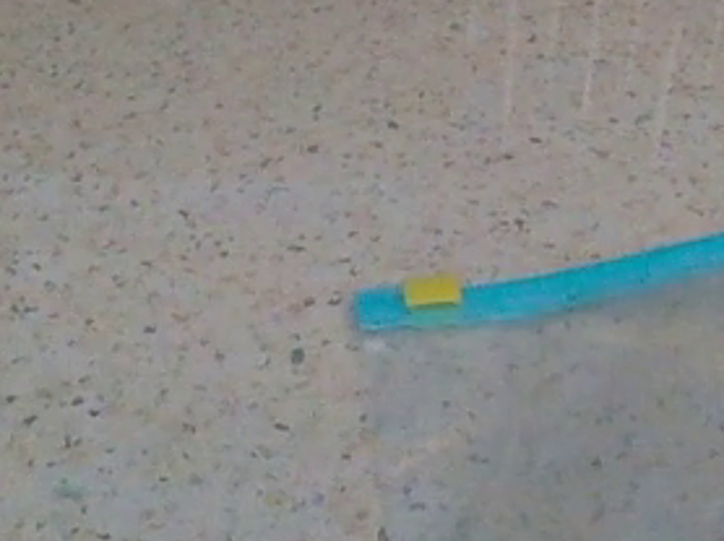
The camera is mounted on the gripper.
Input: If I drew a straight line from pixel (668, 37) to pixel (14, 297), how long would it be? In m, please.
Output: 0.238 meters
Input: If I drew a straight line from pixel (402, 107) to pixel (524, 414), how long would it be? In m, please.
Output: 0.137 meters
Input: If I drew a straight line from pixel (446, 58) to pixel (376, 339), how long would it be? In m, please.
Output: 0.142 meters
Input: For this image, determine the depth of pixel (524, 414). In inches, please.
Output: 9.0 inches
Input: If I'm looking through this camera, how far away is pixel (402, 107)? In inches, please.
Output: 13.1 inches
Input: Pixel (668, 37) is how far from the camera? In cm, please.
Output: 36.5 centimeters
